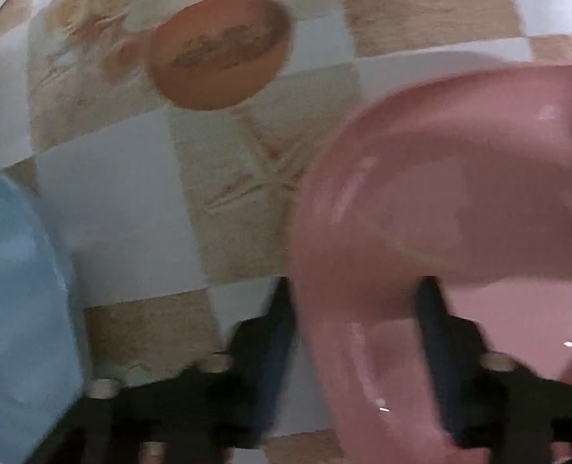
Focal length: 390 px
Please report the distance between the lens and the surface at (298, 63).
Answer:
About 12.5 centimeters.
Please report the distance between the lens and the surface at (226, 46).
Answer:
About 12.7 centimeters.
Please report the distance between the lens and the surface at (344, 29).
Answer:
About 12.1 centimeters.
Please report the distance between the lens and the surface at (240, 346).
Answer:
About 9.7 centimeters.
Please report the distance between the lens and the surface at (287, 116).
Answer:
About 12.7 centimeters.
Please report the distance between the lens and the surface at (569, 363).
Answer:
About 12.4 centimeters.
